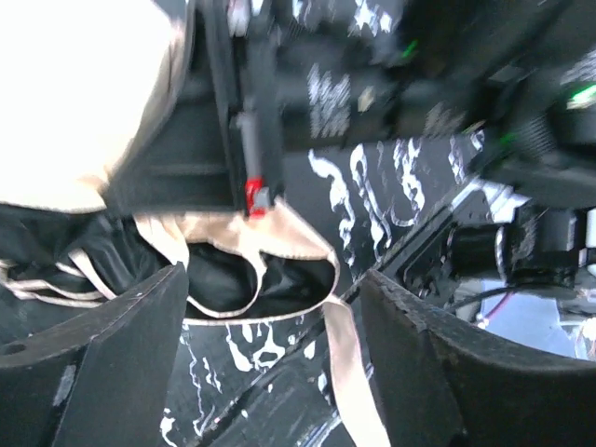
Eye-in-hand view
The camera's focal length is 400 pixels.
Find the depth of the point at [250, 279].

The point at [250, 279] lies at roughly 244 millimetres from the camera.

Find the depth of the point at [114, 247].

The point at [114, 247] lies at roughly 217 millimetres from the camera.

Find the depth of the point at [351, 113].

The point at [351, 113] lies at roughly 191 millimetres from the camera.

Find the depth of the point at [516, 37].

The point at [516, 37] lies at roughly 150 millimetres from the camera.

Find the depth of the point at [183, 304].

The point at [183, 304] lies at roughly 139 millimetres from the camera.

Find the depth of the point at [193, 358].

The point at [193, 358] lies at roughly 260 millimetres from the camera.

